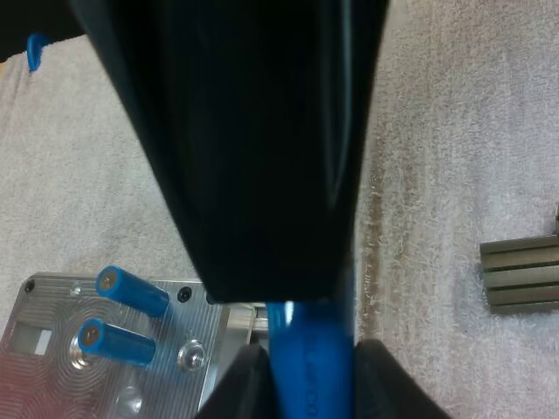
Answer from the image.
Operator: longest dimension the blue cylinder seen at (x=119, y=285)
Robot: approx. 47 mm
